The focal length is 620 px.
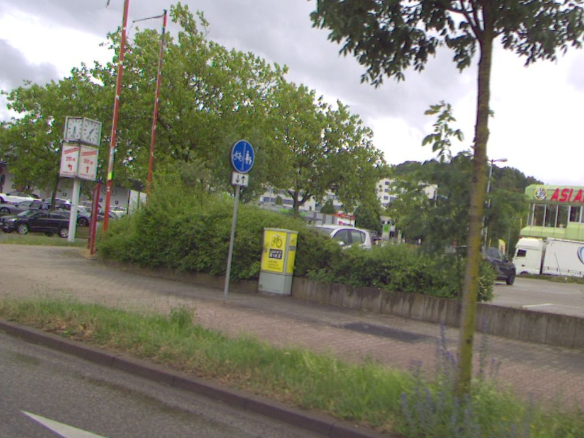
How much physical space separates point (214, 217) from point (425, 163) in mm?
10430

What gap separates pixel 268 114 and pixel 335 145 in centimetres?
1005

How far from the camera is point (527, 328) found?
1070 cm

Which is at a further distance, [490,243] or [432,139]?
[432,139]

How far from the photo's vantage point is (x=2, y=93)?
43.3 m

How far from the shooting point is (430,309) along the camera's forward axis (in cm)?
1196

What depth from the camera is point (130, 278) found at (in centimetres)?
1504

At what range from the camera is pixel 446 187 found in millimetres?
5553

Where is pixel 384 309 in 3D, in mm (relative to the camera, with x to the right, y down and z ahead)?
(1917, 1791, 12604)

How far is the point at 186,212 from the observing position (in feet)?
52.9

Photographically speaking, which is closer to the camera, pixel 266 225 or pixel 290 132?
pixel 266 225

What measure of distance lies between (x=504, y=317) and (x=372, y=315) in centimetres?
263

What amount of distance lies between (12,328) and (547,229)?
5305 centimetres

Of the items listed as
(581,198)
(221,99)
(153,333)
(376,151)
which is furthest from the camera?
(581,198)

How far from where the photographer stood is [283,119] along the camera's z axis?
119 ft

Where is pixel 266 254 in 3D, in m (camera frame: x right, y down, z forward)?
(-0.53, 0.78, 14.30)

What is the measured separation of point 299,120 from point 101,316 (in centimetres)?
3205

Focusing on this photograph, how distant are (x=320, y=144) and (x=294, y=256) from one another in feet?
98.0

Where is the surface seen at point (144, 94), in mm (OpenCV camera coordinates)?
(-6325, -5220, 28737)

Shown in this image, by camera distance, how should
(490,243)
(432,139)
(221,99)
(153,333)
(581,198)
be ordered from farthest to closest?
(581,198) > (221,99) > (153,333) > (432,139) > (490,243)

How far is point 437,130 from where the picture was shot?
6228mm

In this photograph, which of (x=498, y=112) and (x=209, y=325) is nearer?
(x=498, y=112)

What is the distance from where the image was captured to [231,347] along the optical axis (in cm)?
731
